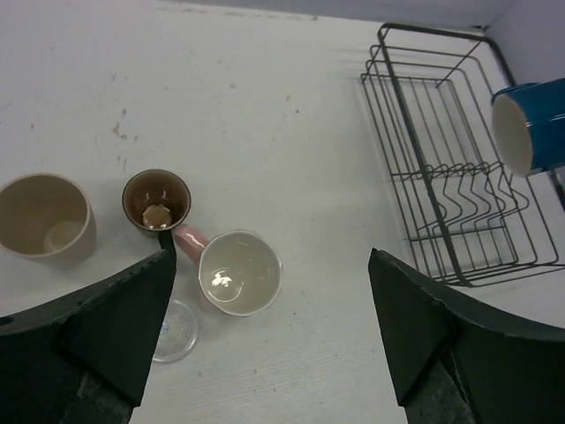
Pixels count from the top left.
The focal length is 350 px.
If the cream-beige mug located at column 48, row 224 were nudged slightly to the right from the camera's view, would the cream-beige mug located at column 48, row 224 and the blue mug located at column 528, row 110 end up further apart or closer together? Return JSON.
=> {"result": "closer together"}
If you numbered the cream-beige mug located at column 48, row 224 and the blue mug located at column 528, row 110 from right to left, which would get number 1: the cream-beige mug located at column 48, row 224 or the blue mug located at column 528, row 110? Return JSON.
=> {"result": "the blue mug"}
